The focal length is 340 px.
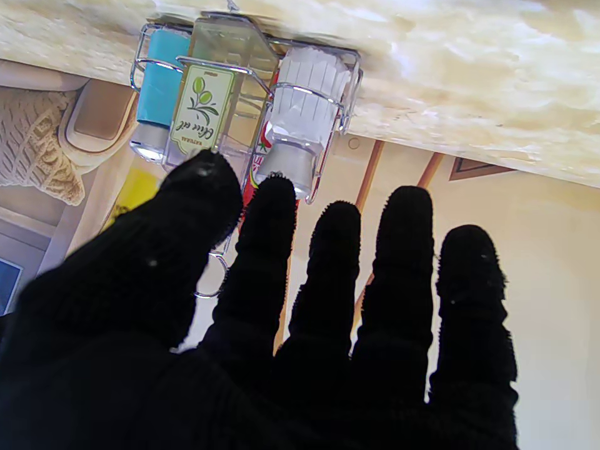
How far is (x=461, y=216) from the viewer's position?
38.7 centimetres

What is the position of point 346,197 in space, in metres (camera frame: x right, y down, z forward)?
(0.058, -0.034, 0.436)

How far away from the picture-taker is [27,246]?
19.10 inches

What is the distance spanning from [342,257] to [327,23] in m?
0.133

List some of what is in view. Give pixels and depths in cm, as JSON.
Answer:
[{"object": "rack", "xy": [227, 69], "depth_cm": 20.2}]

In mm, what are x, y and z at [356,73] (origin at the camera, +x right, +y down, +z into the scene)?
(34, -91, 208)

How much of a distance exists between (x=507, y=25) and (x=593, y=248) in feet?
0.973

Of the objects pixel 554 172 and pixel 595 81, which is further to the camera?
pixel 554 172

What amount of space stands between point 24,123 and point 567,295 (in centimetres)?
75.0

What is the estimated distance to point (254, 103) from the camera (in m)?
0.217

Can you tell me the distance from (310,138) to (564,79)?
132 millimetres

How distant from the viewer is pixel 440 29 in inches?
6.42

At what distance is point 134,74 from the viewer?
24.9 centimetres

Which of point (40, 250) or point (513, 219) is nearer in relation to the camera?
point (513, 219)

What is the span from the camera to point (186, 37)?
9.02 inches

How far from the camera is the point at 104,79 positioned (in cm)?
48.1

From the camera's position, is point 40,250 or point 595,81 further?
point 40,250

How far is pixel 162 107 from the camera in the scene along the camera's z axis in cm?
23.0
